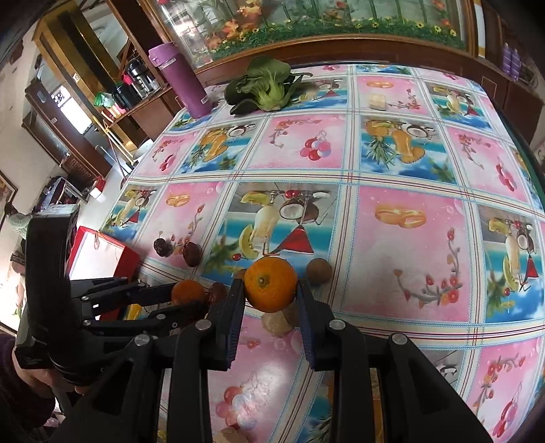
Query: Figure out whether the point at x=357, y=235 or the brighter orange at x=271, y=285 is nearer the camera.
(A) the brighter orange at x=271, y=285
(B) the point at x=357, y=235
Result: (A)
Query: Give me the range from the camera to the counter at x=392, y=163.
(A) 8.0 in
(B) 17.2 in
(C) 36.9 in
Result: (A)
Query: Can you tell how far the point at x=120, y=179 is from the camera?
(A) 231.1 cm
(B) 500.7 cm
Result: (A)
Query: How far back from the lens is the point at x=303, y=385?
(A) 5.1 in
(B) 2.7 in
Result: (A)
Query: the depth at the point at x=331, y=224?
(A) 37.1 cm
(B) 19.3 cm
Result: (B)
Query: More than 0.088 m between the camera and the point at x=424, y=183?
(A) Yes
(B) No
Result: (A)
